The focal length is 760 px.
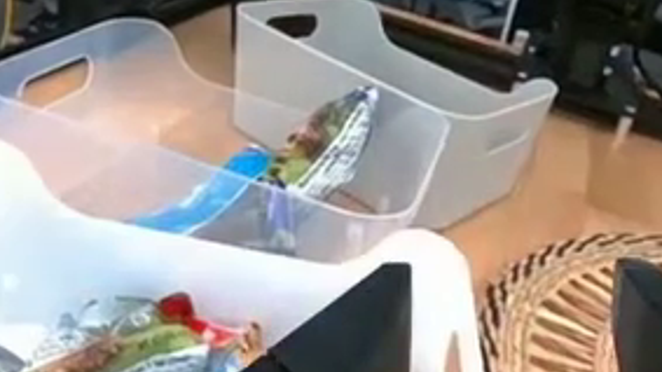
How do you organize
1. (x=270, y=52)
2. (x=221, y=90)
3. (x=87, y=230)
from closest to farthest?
(x=87, y=230) < (x=270, y=52) < (x=221, y=90)

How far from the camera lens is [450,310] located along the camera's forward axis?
277mm

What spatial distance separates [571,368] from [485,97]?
24.0 cm

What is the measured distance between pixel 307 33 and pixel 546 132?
0.775 ft

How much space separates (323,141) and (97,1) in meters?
0.337

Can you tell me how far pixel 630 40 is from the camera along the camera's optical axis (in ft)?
2.239

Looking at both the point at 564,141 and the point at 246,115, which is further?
the point at 564,141

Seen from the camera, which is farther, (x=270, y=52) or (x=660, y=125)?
(x=660, y=125)

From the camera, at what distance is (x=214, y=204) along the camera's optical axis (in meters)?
0.383

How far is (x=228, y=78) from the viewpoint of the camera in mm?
615

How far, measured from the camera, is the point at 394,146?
0.437 metres

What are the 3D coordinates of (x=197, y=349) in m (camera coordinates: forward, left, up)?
(0.269, 0.045, -0.056)

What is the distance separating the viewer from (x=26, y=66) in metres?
0.458

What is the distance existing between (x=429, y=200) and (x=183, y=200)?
135 millimetres

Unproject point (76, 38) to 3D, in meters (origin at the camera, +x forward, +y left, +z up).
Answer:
(0.499, 0.160, 0.094)

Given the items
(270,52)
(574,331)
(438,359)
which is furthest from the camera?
(270,52)

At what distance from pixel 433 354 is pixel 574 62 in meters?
0.506

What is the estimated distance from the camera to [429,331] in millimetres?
290

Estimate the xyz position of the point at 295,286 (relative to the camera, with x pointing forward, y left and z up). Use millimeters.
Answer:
(311, 13, -40)

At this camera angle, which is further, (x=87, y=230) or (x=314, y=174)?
(x=314, y=174)

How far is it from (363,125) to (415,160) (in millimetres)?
38

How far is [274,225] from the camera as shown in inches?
14.98

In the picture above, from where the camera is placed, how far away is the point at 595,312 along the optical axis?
1.357ft
